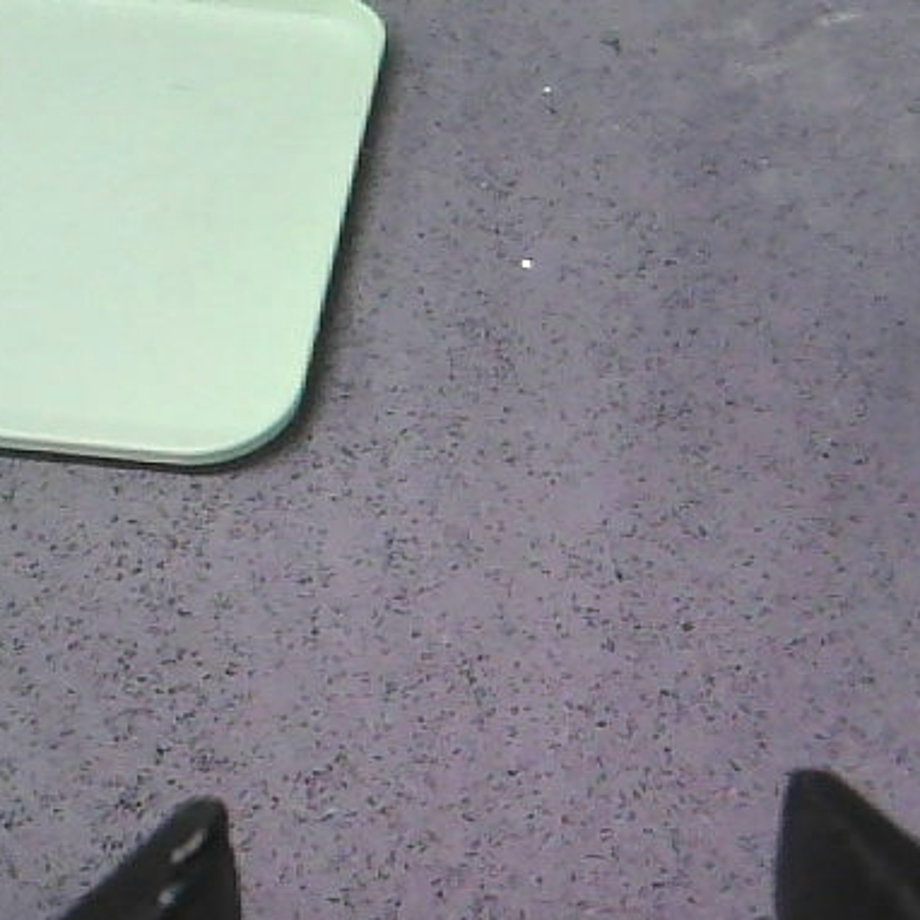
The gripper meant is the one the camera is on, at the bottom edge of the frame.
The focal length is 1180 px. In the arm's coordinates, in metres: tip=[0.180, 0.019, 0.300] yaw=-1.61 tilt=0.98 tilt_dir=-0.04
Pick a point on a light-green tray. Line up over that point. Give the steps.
Light-green tray: pixel (34, 222)
Where the gripper would land: below the image
Gap right in the image ≈ -0.176 m
Gap up in the image ≈ 0.317 m
Image right, in the arm's axes = (cos(yaw), sin(yaw)) = (cos(-1.61), sin(-1.61)) = (-0.039, -0.999)
Image up, in the arm's axes = (-sin(yaw), cos(yaw)) = (0.999, -0.039)
Move = gap right · image right + gap up · image up = -0.176 · (-0.039, -0.999) + 0.317 · (0.999, -0.039) = (0.324, 0.163) m
Goal = tip + move = (0.180, 0.019) + (0.324, 0.163) = (0.504, 0.182) m
Distance to move = √(0.324² + 0.163²) = 0.363 m
Lined up before moving (within 0.02 m)? 0.363 ≥ 0.02, so no
